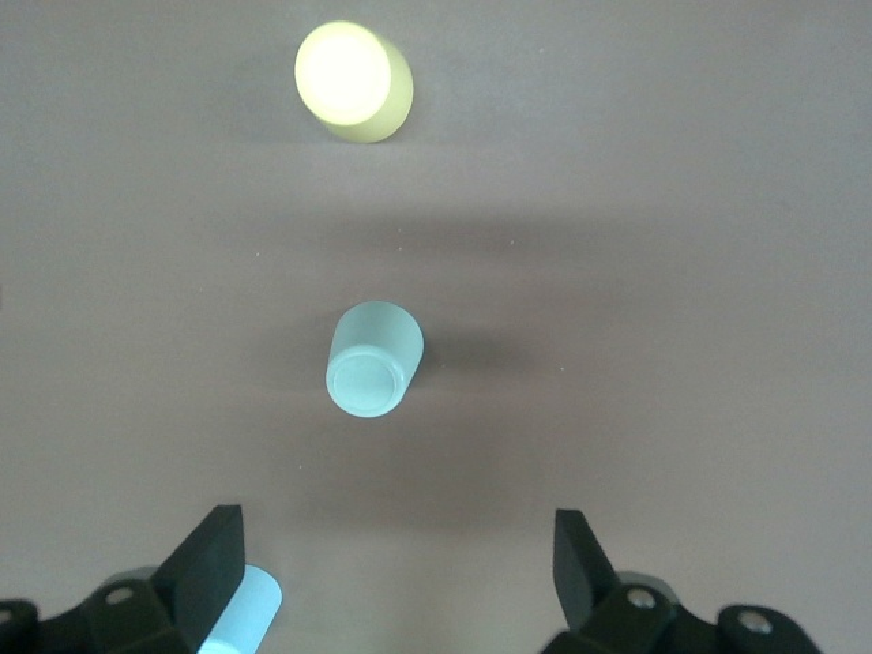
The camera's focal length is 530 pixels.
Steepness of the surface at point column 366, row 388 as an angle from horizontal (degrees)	1
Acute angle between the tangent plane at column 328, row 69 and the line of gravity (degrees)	85
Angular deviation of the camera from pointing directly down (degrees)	19
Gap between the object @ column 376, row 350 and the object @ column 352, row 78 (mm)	121
